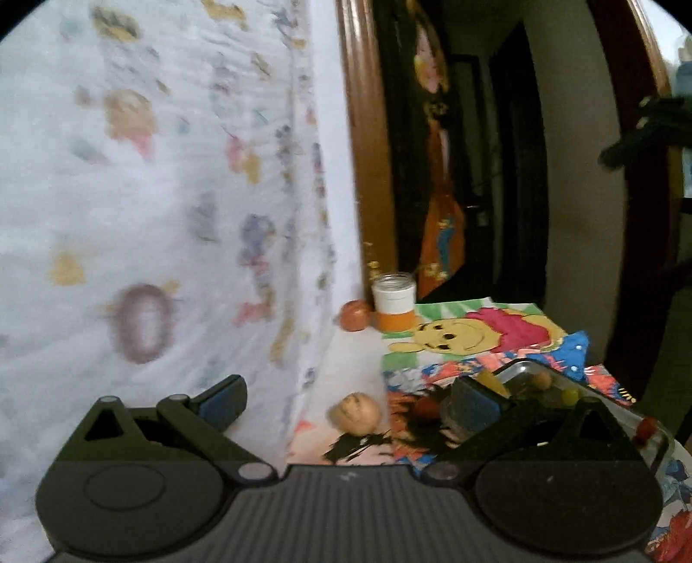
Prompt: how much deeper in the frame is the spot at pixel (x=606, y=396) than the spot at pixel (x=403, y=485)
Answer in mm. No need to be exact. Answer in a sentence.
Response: The gap is 265 mm.

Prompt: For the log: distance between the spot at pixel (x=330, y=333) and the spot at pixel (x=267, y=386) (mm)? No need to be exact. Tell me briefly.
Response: approx 410 mm

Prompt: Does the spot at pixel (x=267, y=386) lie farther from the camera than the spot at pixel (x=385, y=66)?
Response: No

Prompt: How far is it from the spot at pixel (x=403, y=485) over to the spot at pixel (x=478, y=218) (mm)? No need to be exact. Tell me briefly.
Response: Approximately 2104 mm.

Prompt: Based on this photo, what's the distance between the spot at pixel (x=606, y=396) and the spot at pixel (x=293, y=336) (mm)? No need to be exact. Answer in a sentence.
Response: It's about 421 mm.

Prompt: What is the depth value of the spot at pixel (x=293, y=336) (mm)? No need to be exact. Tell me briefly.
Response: About 315 mm from the camera.

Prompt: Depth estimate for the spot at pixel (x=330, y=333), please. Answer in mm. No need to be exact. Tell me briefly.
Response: About 652 mm.

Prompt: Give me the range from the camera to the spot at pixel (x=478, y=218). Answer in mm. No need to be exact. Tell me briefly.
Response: Approximately 1909 mm.

